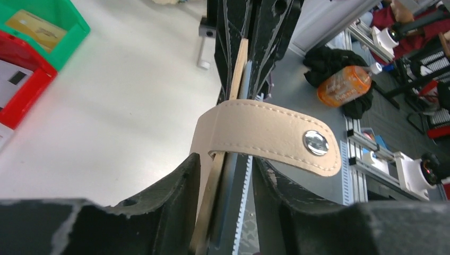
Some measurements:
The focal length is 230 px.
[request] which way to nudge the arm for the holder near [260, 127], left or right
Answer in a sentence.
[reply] The side of the gripper that the holder near [260, 127] is on is the right.
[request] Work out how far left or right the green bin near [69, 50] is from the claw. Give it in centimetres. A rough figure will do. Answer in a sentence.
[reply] Measured left/right from the fingertips, the green bin near [69, 50] sits 29 centimeters to the left.
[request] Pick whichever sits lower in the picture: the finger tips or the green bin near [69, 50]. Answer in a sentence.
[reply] The finger tips are lower in the picture.
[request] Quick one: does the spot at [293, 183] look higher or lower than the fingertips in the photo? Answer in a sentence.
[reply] In the photo, the spot at [293, 183] appears lower than the fingertips.
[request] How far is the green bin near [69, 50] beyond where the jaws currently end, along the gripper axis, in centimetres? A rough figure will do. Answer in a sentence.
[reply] Counting only the direction the gripper points, the green bin near [69, 50] is ahead of the jaw tips by 30 centimeters.
